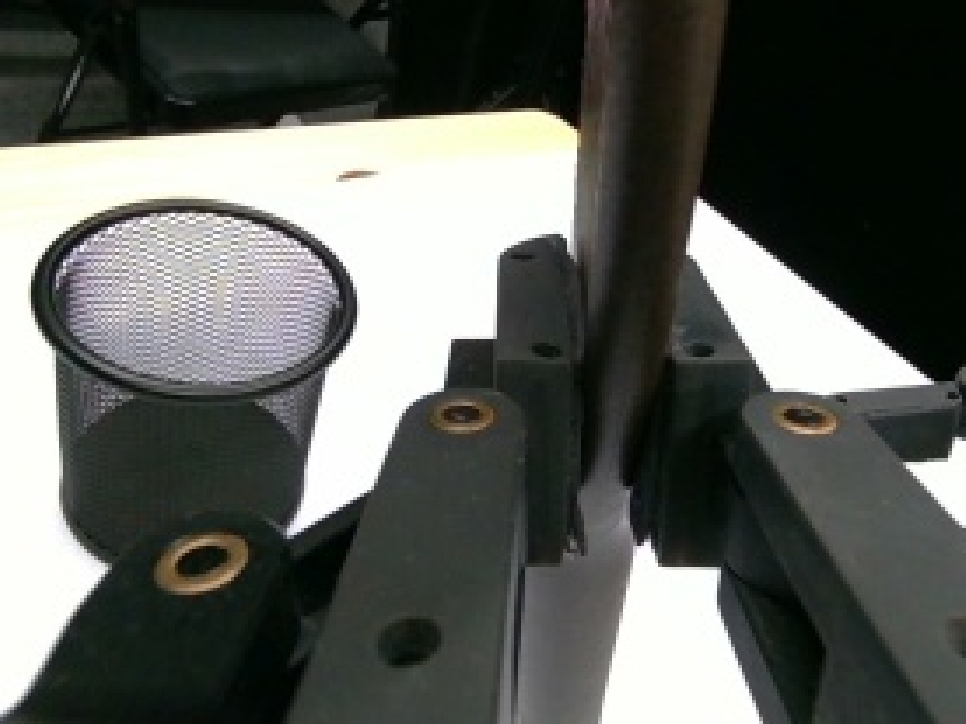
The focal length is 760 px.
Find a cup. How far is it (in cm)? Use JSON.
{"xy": [194, 299], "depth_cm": 26.0}
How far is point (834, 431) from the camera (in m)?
0.073
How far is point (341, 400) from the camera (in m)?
0.340
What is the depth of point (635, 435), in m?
0.087
